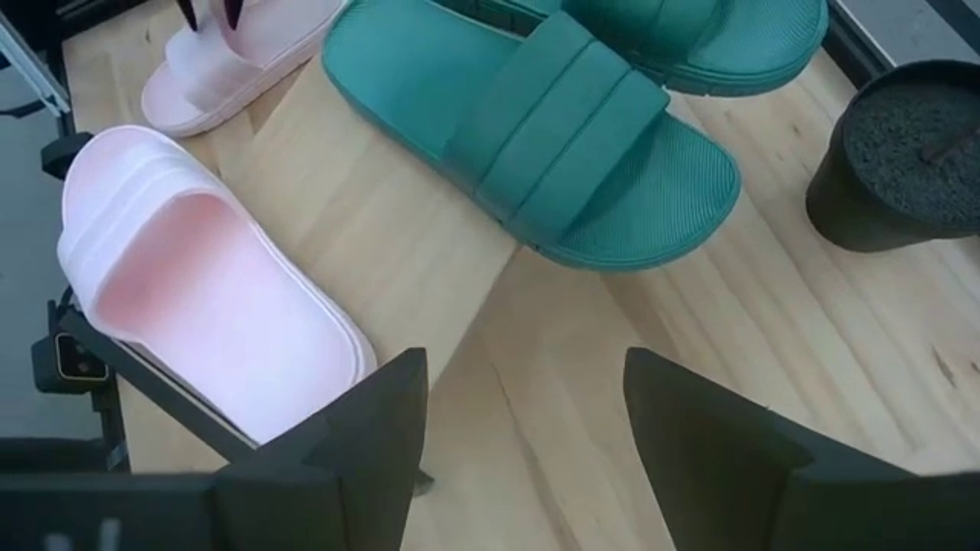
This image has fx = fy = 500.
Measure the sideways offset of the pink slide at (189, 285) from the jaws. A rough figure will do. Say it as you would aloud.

Left: seven inches.

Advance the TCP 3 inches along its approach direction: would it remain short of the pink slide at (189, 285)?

Yes.

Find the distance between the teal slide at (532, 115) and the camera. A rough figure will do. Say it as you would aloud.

Nine inches.

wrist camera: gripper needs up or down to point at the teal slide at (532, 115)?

Up.

